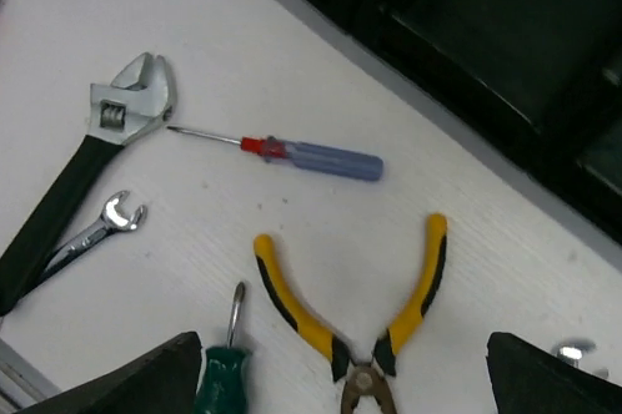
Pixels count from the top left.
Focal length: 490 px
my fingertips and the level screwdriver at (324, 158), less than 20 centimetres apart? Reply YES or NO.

YES

